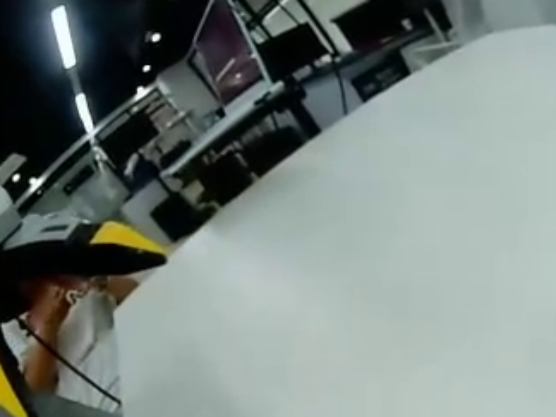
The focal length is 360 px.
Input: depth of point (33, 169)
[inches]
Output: About 158.0 in from the camera.
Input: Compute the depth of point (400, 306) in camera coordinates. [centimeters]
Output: It's 18.3 cm away.
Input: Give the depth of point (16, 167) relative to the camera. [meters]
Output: That's 3.248 m.
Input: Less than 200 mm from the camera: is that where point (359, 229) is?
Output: No.
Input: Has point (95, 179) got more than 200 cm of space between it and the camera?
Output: Yes.
